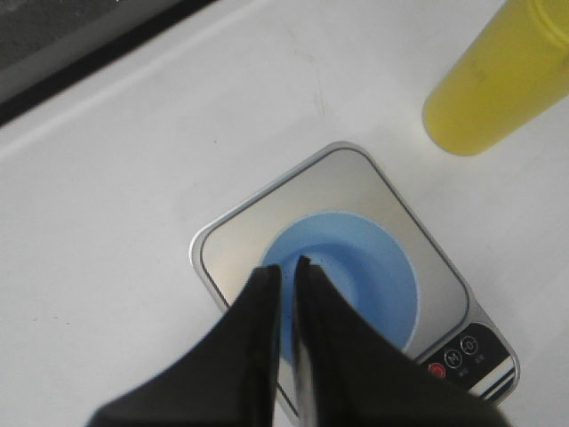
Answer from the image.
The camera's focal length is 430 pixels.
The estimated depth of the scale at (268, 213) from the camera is 28.4 centimeters.
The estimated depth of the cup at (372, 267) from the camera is 21.9 centimeters.
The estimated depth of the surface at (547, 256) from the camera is 32.4 centimeters.
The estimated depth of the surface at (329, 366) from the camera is 7.1 centimeters.
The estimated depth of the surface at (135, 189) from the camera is 32.1 centimeters.
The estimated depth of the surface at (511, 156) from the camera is 34.3 centimeters.
